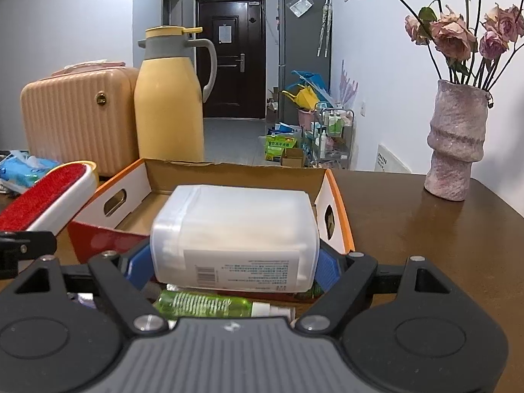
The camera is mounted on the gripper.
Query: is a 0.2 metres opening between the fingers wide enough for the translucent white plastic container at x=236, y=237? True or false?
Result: True
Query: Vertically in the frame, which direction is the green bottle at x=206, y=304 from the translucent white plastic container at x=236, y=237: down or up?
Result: Down
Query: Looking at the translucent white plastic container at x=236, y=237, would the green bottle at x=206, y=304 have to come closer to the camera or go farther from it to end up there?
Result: Closer
